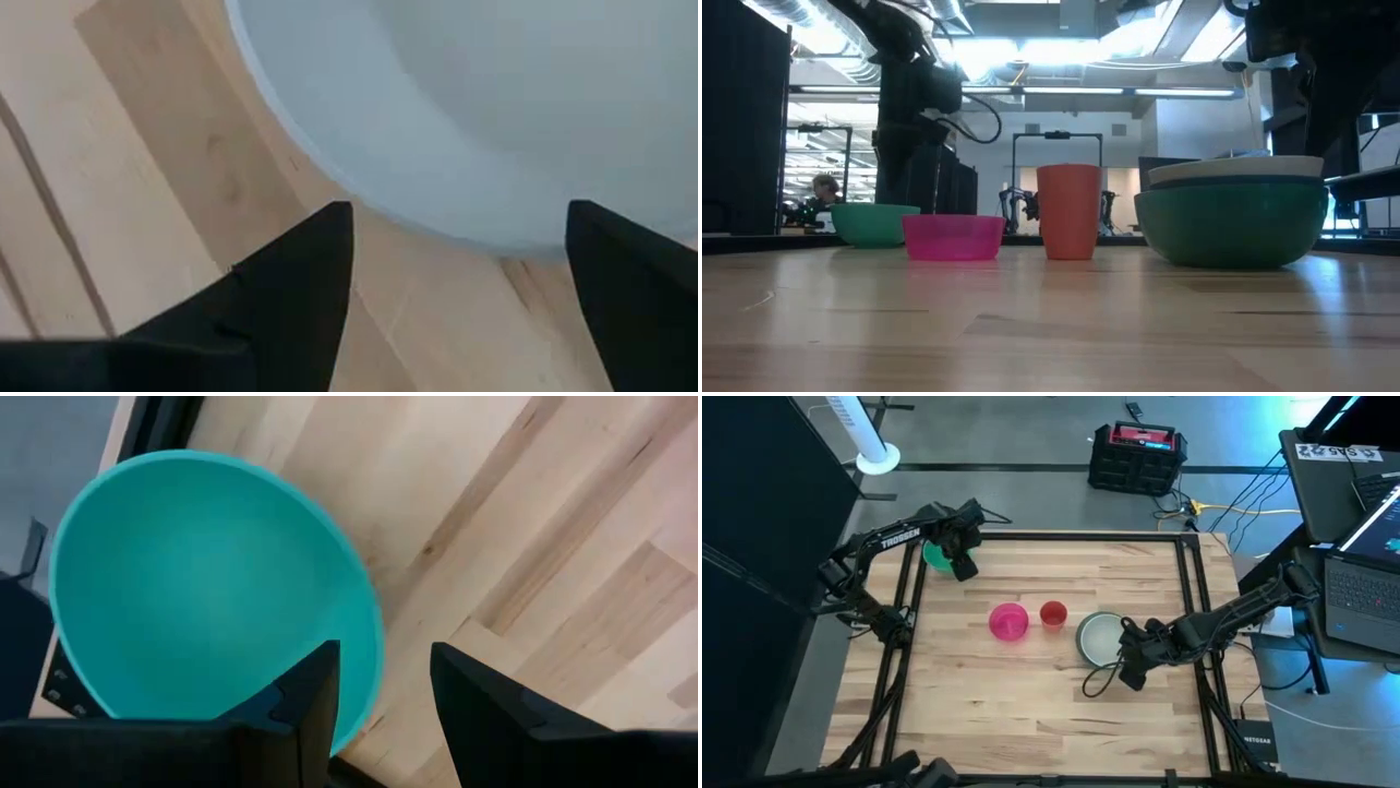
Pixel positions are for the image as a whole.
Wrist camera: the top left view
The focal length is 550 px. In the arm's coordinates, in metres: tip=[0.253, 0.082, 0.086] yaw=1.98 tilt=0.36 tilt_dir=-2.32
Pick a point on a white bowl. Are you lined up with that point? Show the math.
White bowl: pixel (551, 18)
Spot straight below the gripper: (476, 202)
Gap right in the picture ≈ 0.024 m
Gap up in the picture ≈ 0.060 m
Picture right, in the arm's axes = (cos(yaw), sin(yaw)) = (cos(1.98), sin(1.98)) = (-0.398, 0.917)
Picture up, in the arm's axes = (-sin(yaw), cos(yaw)) = (-0.917, -0.398)
Move = gap right · picture right + gap up · picture up = 0.024 · (-0.398, 0.917) + 0.060 · (-0.917, -0.398) = (-0.065, -0.002) m
Goal = tip + move = (0.253, 0.082) + (-0.065, -0.002) = (0.188, 0.080) m
Length of the move = √((-0.065)² + (-0.002)²) = 0.065 m
Lined up (within 0.02 m)? 0.065 ≥ 0.02, so no
